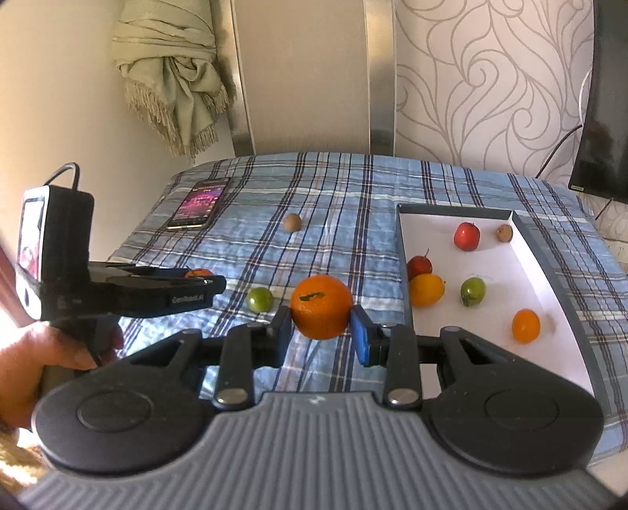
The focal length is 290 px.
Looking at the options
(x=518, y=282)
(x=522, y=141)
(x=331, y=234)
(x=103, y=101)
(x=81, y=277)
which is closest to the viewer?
(x=81, y=277)

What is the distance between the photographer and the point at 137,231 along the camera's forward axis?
43.4 cm

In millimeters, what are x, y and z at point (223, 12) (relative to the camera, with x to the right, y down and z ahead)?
(-209, -503, 468)

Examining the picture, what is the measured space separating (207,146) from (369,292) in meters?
0.52

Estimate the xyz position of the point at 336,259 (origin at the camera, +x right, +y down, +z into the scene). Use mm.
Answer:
(21, 21, 347)

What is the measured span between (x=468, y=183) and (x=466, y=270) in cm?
23.4

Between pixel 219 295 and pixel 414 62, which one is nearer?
pixel 219 295

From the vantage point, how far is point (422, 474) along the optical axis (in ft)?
0.11

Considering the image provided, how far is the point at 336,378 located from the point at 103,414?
0.21 meters

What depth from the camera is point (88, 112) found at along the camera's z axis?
15.59 inches

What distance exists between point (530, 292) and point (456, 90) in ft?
1.55

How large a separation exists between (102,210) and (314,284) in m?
0.57

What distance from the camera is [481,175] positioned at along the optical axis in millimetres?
480

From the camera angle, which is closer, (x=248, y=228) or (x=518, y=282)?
(x=518, y=282)

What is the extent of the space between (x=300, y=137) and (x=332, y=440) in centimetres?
65.8

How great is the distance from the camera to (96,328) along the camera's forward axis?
0.15 m

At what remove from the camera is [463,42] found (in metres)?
0.45

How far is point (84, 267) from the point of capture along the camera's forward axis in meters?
0.13

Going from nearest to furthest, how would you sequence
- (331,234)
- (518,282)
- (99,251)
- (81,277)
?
(81,277) < (518,282) < (331,234) < (99,251)

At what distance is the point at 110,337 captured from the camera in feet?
0.55

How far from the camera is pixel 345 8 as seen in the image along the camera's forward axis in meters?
0.44

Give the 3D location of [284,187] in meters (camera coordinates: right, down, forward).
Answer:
(-0.058, -0.093, 0.498)

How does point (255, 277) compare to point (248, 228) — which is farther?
point (248, 228)
